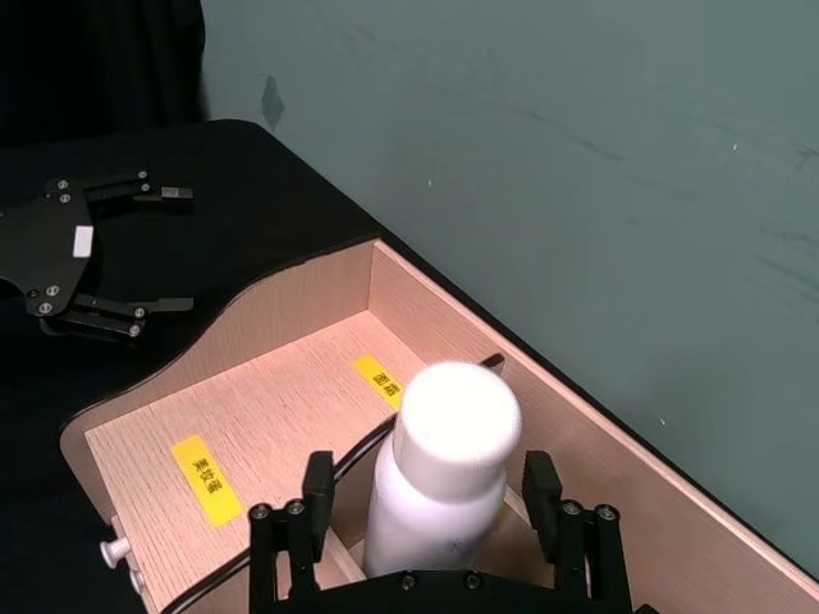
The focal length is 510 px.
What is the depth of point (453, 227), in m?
0.491
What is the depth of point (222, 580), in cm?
18.6
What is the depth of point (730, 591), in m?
0.191
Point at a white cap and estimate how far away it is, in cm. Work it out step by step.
Location: (456, 435)
Opposite edges: (441, 498), (473, 364)
Apparent size = sqrt((473 - 441)^2 + (498 - 364)^2) = 138 px
Real size: about 4.0 cm
Depth = focal length * real size / apparent size = 510 * 4.0 / 138 = 14.8 cm
